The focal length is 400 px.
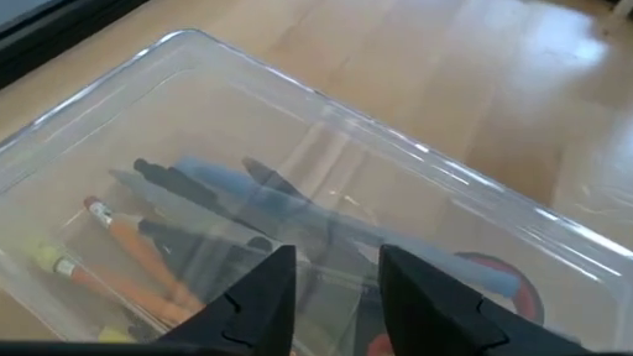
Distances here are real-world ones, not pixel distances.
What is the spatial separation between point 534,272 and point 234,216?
0.133 meters

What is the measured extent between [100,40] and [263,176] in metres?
0.137

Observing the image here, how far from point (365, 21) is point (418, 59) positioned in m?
0.048

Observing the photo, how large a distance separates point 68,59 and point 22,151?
67 millimetres

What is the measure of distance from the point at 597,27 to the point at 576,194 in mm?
176

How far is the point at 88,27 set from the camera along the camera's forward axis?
23.5cm

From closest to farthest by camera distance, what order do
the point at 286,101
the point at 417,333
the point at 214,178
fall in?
the point at 417,333
the point at 214,178
the point at 286,101

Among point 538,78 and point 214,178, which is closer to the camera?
point 214,178

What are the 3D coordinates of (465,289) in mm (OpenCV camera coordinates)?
(28, 21, 77)

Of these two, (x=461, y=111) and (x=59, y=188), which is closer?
(x=59, y=188)

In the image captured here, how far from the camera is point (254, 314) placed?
67 millimetres

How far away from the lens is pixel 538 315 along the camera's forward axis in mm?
165

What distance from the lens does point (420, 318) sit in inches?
3.02

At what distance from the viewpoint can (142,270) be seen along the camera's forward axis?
15.3 centimetres

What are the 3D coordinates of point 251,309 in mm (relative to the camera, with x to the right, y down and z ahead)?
(-11, 23, 68)

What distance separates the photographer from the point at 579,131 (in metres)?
0.239

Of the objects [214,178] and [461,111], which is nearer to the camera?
[214,178]

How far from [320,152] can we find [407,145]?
47 millimetres

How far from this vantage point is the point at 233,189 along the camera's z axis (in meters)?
0.181

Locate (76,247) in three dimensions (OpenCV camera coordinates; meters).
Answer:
(-0.097, 0.028, 0.153)

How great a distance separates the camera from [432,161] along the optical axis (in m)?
0.209

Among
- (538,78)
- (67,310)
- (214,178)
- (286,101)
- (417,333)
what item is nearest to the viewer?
(417,333)

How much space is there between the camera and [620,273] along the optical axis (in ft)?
0.604
